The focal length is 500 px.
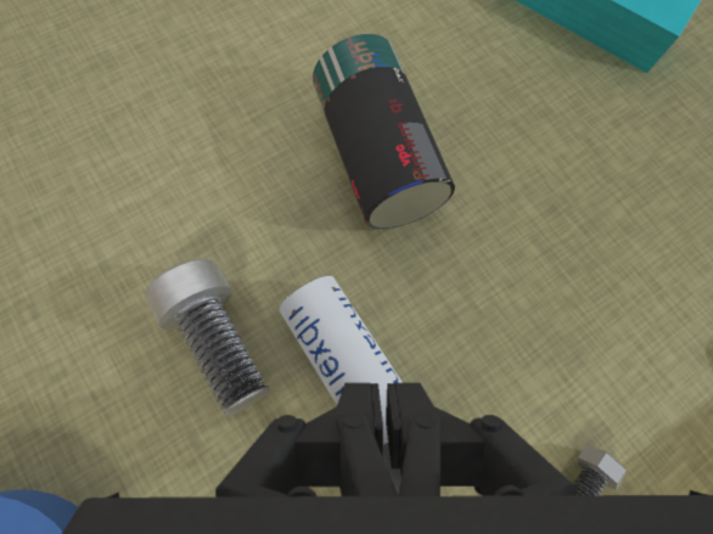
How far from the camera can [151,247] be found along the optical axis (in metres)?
0.18

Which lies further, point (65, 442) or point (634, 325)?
point (634, 325)

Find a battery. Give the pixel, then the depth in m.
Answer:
(338, 344), 0.150 m

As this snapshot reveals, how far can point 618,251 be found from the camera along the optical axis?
0.625 ft

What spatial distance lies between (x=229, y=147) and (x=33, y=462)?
125 mm

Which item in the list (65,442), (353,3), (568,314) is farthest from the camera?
(353,3)

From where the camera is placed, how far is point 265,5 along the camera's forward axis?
0.22 m

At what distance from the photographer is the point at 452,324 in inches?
6.95

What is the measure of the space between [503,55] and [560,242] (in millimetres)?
89

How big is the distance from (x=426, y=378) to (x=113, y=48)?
0.599 feet

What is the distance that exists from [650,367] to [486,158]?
0.10m

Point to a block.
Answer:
[615, 15]

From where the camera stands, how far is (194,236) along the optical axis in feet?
0.59

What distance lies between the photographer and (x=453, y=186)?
6.68 inches

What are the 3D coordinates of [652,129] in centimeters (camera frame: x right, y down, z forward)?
(12.4, -5.7, 21.1)

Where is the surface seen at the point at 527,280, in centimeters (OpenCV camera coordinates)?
(6.3, 0.5, 18.4)

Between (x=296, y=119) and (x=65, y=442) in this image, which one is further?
(x=296, y=119)

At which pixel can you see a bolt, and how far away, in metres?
(207, 330), 0.152 metres

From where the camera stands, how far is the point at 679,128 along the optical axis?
8.34 inches

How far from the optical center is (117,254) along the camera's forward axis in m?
0.18
